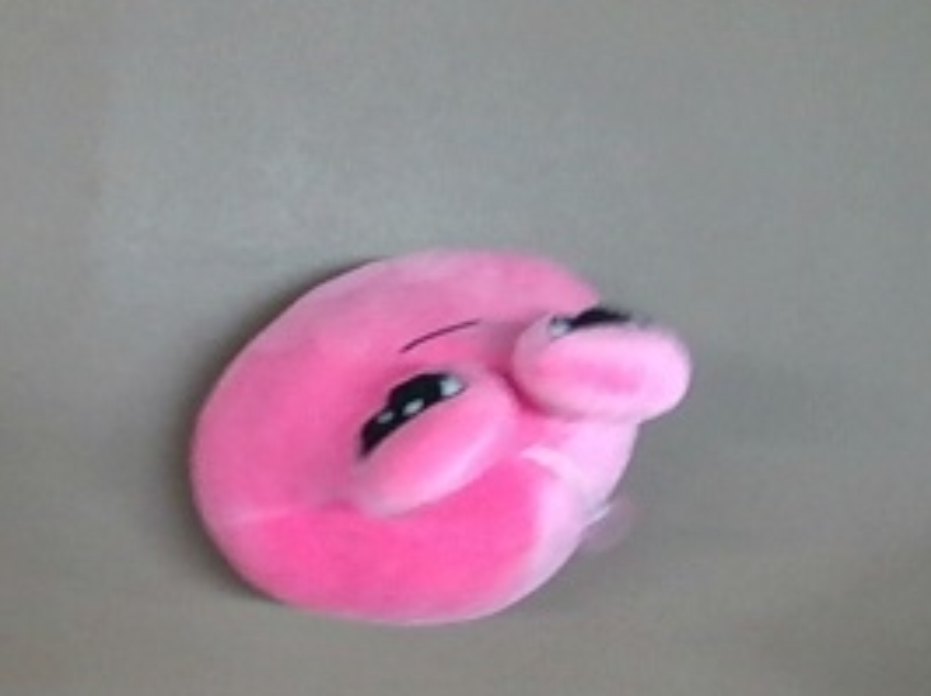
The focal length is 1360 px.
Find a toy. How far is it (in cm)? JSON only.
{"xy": [414, 445], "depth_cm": 45.7}
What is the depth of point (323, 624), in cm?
65.5
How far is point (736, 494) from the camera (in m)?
0.68
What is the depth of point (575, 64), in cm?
63.3
